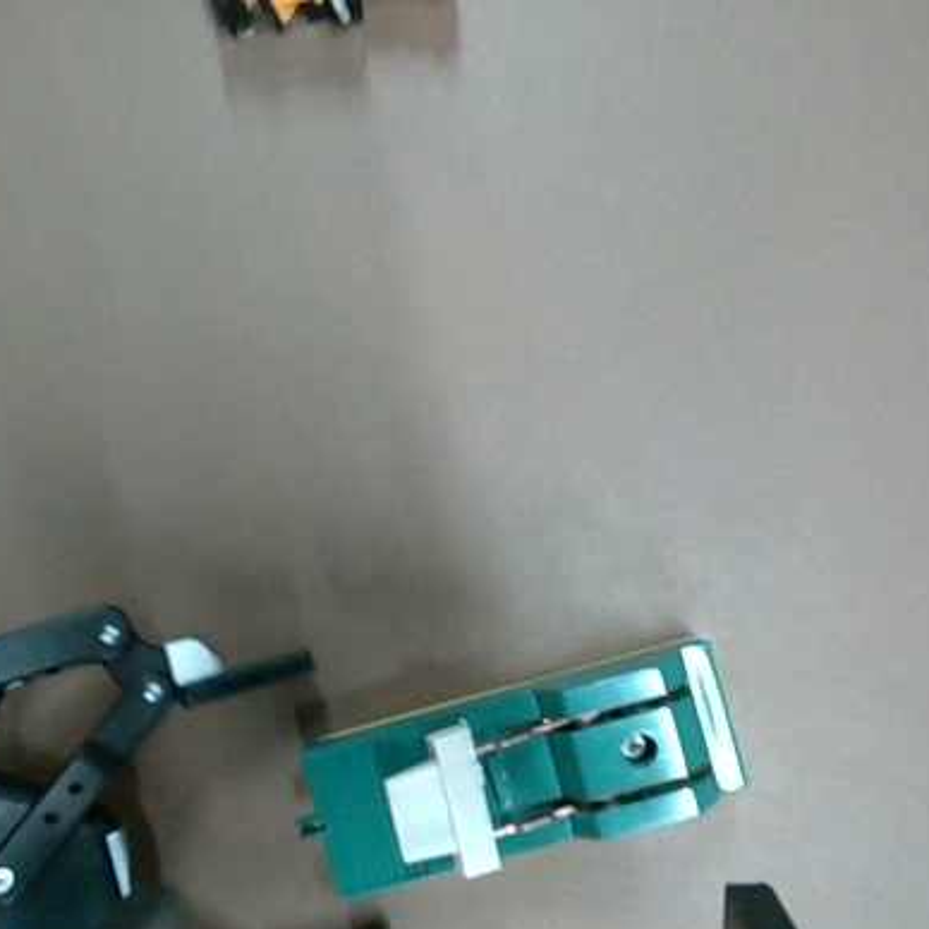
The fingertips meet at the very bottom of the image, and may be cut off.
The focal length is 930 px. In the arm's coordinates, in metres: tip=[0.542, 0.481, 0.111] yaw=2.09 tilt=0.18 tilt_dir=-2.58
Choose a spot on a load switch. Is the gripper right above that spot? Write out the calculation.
Load switch: pixel (518, 776)
Where the gripper would land: (470, 827)
Gap right in the image ≈ 0.012 m
Gap up in the image ≈ 0.011 m
Image right, in the arm's axes = (cos(yaw), sin(yaw)) = (cos(2.09), sin(2.09)) = (-0.496, 0.868)
Image up, in the arm's axes = (-sin(yaw), cos(yaw)) = (-0.868, -0.496)
Move = gap right × image right + gap up × image up = 0.012 × (-0.496, 0.868) + 0.011 × (-0.868, -0.496) = (-0.015, 0.005) m
New position = tip + move = (0.542, 0.481) + (-0.015, 0.005) = (0.527, 0.486) m
Length of the move = √((-0.015)² + 0.005²) = 0.016 m
Lined up (within 0.02 m)? 0.016 < 0.02, so yes
